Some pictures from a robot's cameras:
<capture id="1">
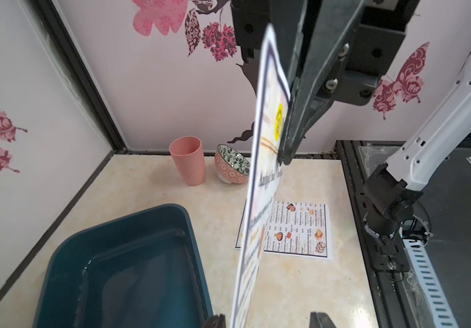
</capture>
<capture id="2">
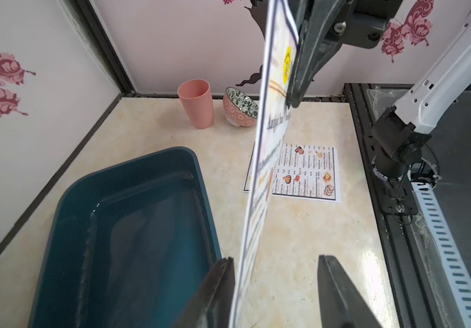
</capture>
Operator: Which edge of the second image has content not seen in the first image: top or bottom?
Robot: bottom
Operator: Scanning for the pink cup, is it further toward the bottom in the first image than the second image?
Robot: yes
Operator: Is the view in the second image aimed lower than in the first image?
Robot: yes
